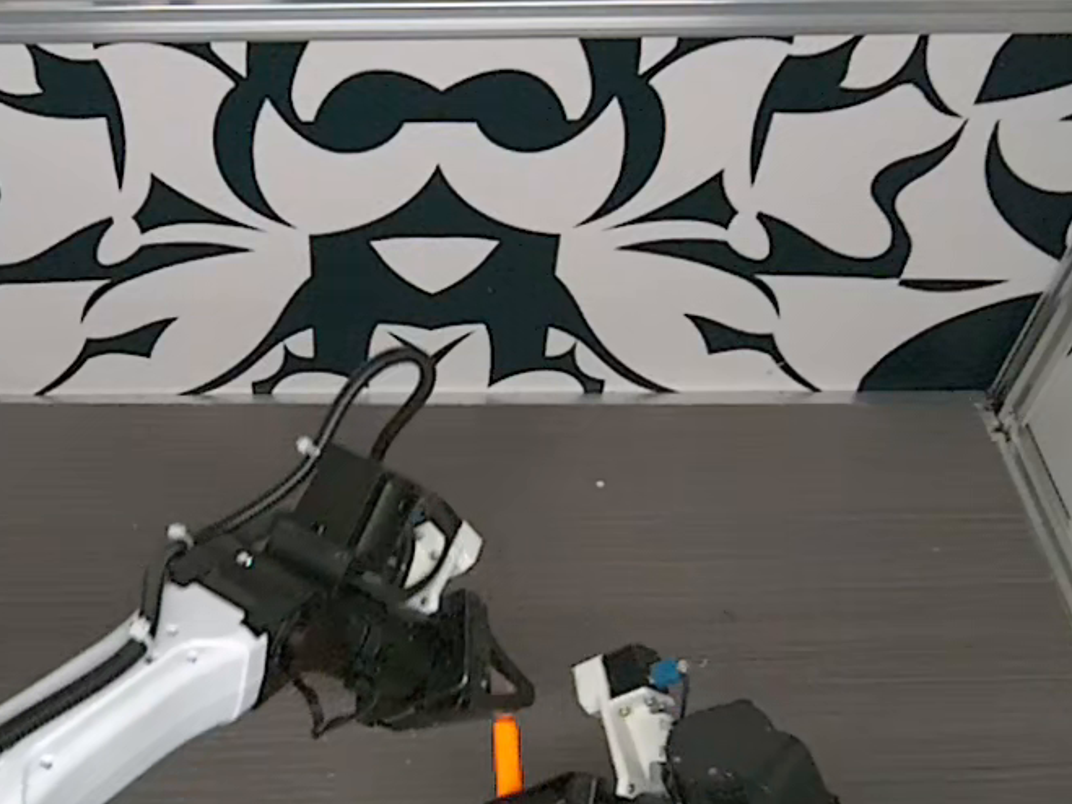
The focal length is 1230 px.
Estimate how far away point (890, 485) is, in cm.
119.2
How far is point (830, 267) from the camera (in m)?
1.155
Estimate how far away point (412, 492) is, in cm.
70.4
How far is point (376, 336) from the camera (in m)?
1.221
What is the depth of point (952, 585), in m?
1.125
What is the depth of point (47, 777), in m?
0.503
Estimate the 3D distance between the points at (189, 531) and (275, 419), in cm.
60.6
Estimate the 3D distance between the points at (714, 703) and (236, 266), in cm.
68.6
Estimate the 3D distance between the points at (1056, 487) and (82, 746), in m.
1.066
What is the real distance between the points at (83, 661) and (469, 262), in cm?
70.9
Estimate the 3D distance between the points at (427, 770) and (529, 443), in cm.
40.4
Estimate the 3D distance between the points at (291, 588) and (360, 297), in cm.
61.0
